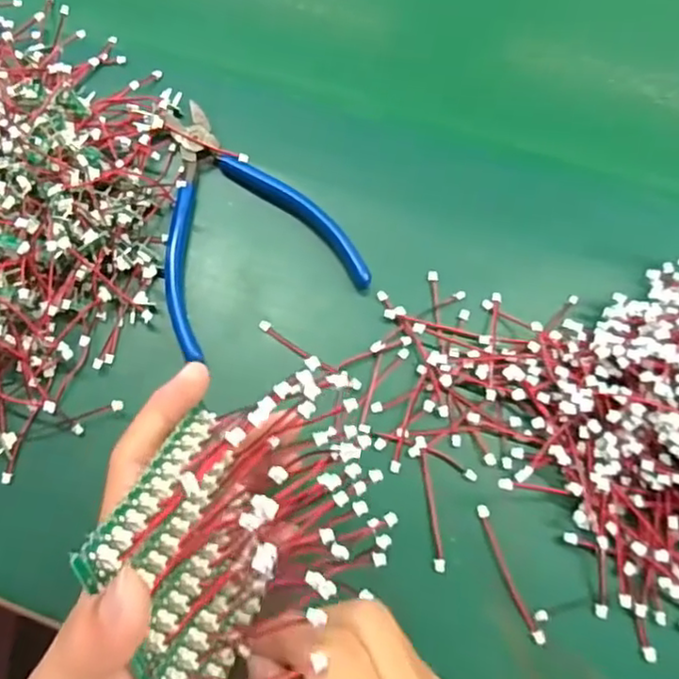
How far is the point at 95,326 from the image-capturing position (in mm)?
321

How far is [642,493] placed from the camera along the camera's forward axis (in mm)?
316

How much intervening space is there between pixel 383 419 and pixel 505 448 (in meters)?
0.057

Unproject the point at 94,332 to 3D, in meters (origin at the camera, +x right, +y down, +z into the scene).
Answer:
(-0.126, -0.004, 0.321)

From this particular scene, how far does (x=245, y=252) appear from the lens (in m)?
0.341

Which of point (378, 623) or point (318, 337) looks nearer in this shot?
point (378, 623)

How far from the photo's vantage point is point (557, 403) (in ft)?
1.054

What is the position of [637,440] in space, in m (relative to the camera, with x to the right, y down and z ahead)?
(0.128, 0.042, 0.314)

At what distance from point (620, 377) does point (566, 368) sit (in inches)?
0.90

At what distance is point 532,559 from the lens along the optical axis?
1.040 feet

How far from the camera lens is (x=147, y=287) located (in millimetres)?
330

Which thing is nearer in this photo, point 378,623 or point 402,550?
point 378,623

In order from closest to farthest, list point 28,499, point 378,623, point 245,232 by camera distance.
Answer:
point 378,623 → point 28,499 → point 245,232

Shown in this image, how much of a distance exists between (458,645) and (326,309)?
0.160 m

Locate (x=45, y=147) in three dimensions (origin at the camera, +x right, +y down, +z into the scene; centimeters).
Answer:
(-14.9, -9.7, 30.4)

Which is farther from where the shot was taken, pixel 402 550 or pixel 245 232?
pixel 245 232

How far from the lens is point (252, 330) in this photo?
33.0cm

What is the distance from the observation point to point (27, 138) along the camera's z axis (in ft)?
0.966

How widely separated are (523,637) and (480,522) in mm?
48

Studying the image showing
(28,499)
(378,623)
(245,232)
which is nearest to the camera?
(378,623)

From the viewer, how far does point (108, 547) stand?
200 mm

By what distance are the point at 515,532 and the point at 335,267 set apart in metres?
0.150
